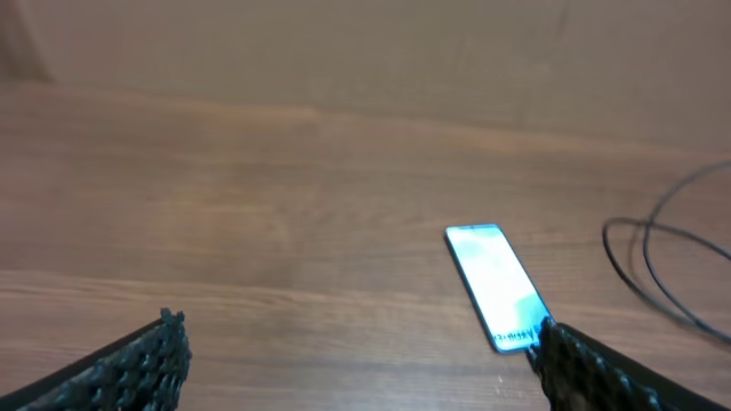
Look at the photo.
how long is the phone seen at (511, 308) actually, not in the image
about 15.4 cm
Estimate how far from the lens the phone seen at (511, 308) is.
about 38.4 cm
